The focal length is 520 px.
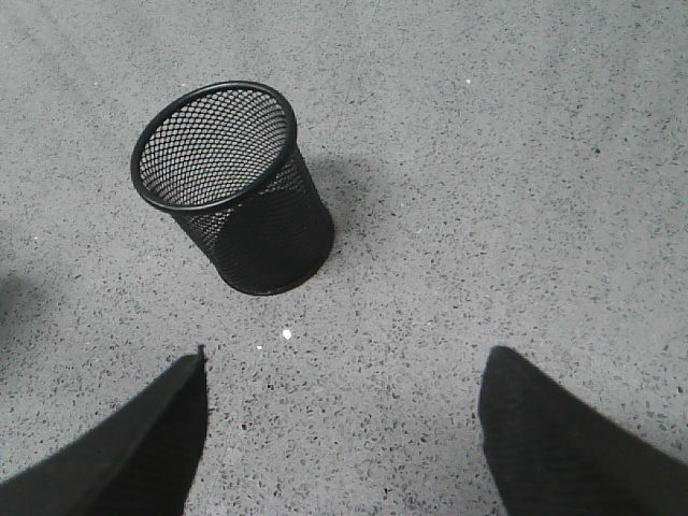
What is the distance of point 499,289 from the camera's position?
296 mm

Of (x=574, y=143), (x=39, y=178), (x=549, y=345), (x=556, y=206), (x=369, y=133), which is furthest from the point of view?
(x=39, y=178)

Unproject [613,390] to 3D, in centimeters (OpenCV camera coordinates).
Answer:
(12.8, 6.9, 25.6)

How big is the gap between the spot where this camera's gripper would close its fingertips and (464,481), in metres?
0.16

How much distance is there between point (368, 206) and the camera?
34.9 cm

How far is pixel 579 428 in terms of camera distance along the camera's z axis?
0.261 ft

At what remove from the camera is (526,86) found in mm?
376

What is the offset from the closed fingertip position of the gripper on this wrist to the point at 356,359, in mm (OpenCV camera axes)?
(4, 31, 175)

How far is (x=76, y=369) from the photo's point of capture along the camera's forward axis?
329 mm

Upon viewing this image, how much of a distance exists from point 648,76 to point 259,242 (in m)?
0.28

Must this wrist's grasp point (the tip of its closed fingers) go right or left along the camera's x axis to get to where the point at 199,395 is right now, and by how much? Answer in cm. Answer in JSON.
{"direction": "left", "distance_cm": 3.0}

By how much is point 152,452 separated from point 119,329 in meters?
0.28

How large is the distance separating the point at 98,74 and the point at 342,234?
32.2cm

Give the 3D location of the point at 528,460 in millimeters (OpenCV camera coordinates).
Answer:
(31, 36, 91)

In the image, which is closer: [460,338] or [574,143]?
[460,338]

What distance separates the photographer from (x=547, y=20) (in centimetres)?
40.7

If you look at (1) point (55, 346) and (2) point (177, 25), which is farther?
(2) point (177, 25)

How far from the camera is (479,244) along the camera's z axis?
1.032 feet

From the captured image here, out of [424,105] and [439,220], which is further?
[424,105]

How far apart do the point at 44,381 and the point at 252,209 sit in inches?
7.39

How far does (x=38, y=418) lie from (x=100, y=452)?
29.2 centimetres

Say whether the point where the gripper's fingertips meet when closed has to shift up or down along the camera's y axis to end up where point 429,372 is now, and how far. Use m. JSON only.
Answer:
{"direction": "down", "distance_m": 0.035}

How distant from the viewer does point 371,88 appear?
41.1 centimetres

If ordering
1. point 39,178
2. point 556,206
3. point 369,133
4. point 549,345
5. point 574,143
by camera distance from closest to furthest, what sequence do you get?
point 549,345
point 556,206
point 574,143
point 369,133
point 39,178

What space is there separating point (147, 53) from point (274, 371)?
1.176ft

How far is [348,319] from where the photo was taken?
0.31m

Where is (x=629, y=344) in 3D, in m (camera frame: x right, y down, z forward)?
(0.141, 0.049, 0.265)
